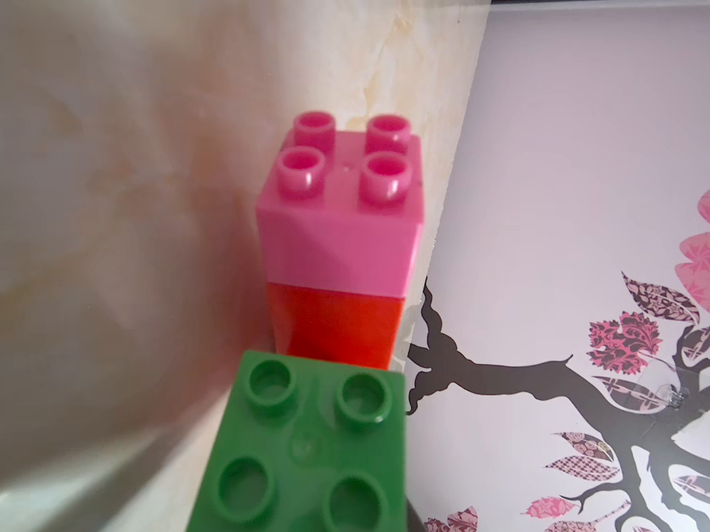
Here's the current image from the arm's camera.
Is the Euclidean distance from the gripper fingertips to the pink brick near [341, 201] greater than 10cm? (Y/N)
N

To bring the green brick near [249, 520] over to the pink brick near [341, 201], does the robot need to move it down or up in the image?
up

